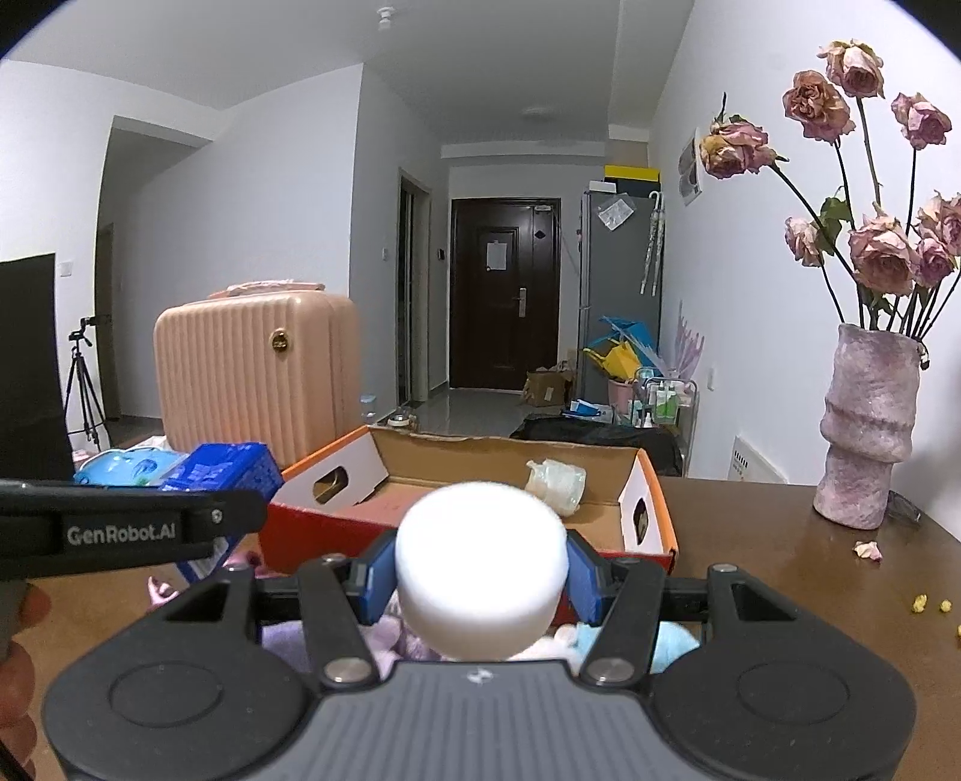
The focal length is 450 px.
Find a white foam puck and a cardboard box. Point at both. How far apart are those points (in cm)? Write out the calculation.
White foam puck: at (482, 551), depth ≈ 12.1 cm
Cardboard box: at (355, 489), depth ≈ 48.7 cm
Offset in the image plane ≈ 14.5 cm
Depth offset = 48.7 − 12.1 = 36.6 cm
Straight-line distance = √(offset in the image plane² + depth offset²) = √(14.5² + 36.6²) = 39.4 cm
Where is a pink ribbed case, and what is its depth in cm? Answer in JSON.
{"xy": [265, 367], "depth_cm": 51.2}
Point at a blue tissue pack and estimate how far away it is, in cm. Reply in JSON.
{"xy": [215, 467], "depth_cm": 18.0}
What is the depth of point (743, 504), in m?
0.495
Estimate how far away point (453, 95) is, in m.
2.879
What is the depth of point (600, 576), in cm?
10.1
